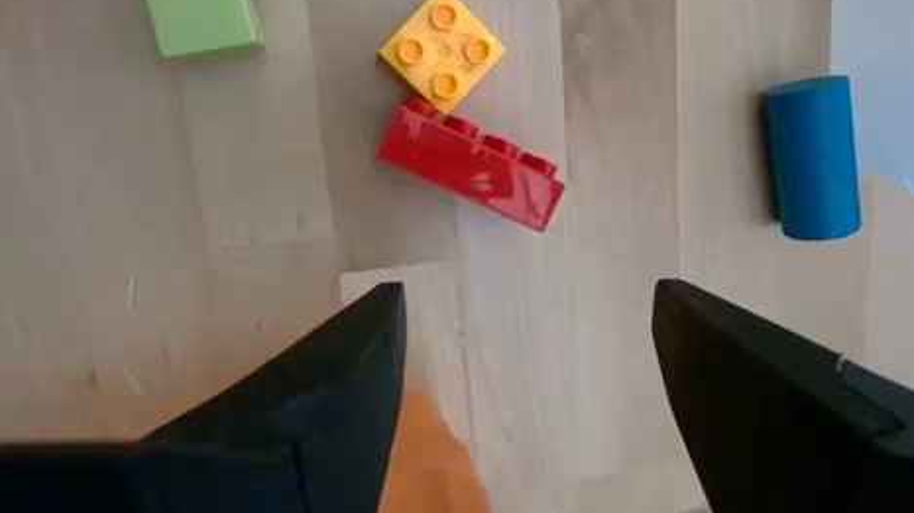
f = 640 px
In image terms, to be aligned with the gripper, the yellow brick at pixel (441, 48) must travel to the right.
To get the red brick at pixel (470, 168) to the position of the yellow brick at pixel (441, 48), move it in camera terms 1.0 centimeters left, 4.1 centimeters up and 0.2 centimeters forward.
